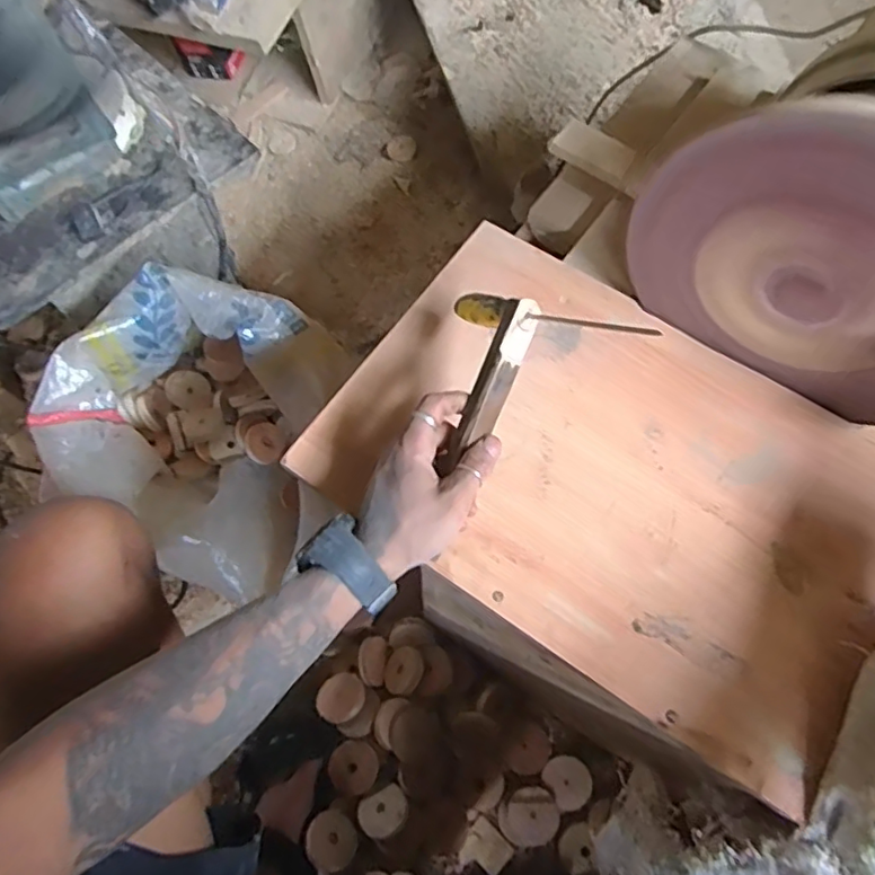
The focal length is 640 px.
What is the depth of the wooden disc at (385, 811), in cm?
63.8
